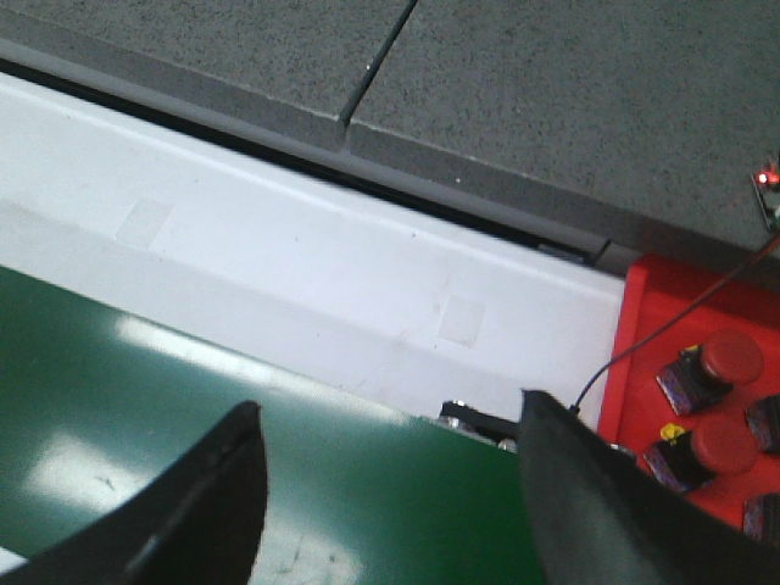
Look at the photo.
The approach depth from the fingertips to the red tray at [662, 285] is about 353 millimeters.
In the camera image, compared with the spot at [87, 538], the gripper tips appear higher.
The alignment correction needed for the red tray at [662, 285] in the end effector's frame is 215 millimeters right and 104 millimeters down.
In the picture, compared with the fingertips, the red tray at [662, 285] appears higher.
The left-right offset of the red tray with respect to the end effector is 215 millimeters right.
